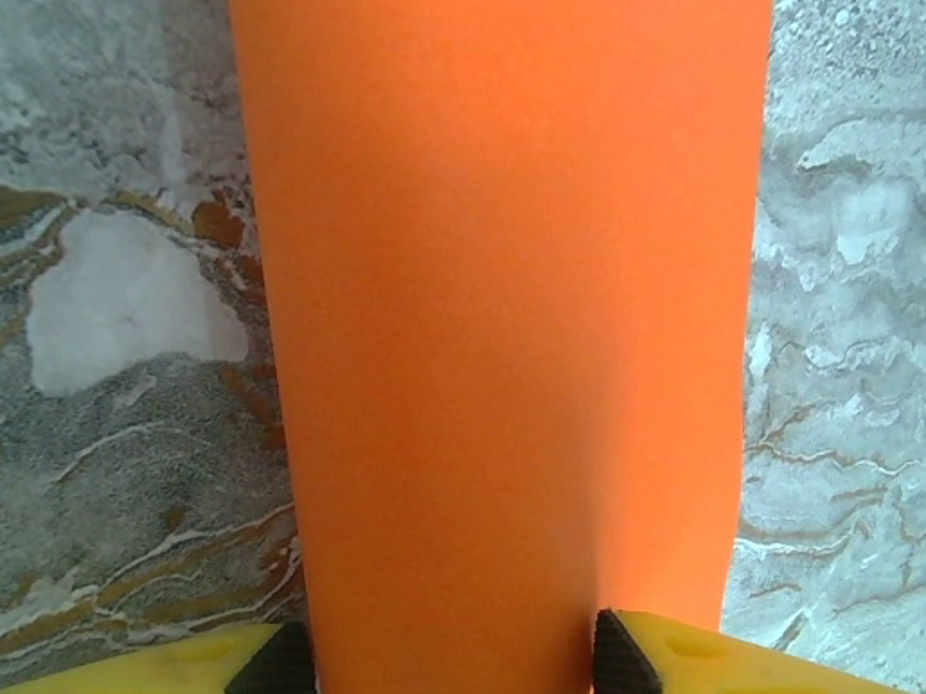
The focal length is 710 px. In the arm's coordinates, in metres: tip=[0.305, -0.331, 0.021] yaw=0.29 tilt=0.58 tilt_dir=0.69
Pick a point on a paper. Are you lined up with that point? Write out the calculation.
Paper: pixel (497, 311)
Spot straight below the gripper: (443, 649)
Error right in the picture ≈ 0.005 m
Error up in the picture ≈ 0.045 m
Picture right, in the arm's axes = (cos(yaw), sin(yaw)) = (cos(0.29), sin(0.29)) = (0.958, 0.286)
Picture up, in the arm's axes = (-sin(yaw), cos(yaw)) = (-0.286, 0.958)
Move = error right × picture right + error up × picture up = 0.005 × (0.958, 0.286) + 0.045 × (-0.286, 0.958) = (-0.008, 0.045) m
Target = tip + move = (0.305, -0.331) + (-0.008, 0.045) = (0.297, -0.286) m
Length of the move = √((-0.008)² + 0.045²) = 0.046 m
Lined up (within 0.02 m)? 0.046 ≥ 0.02, so no
